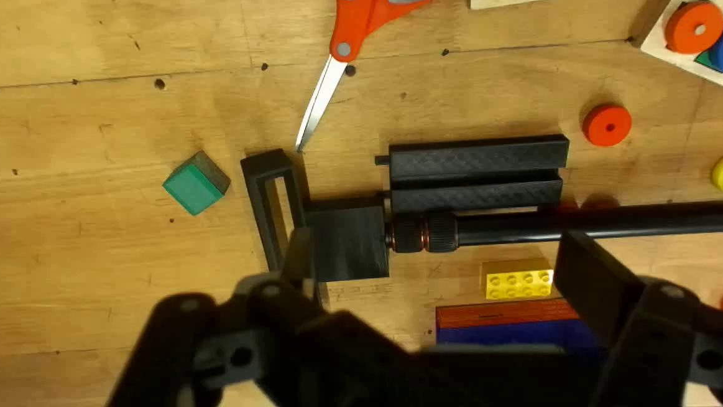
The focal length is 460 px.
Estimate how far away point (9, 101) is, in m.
0.386
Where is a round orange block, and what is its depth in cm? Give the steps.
Location: (607, 125)
Opposite edges: (597, 105), (617, 144)
Apparent size = sqrt((617 - 597)^2 + (144 - 105)^2) = 44 px
Actual size ≈ 3.9 cm
Depth = focal length * actual size / apparent size = 460 * 3.9 / 44 = 40.8 cm
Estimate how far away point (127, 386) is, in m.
0.083
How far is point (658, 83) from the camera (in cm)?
37.6
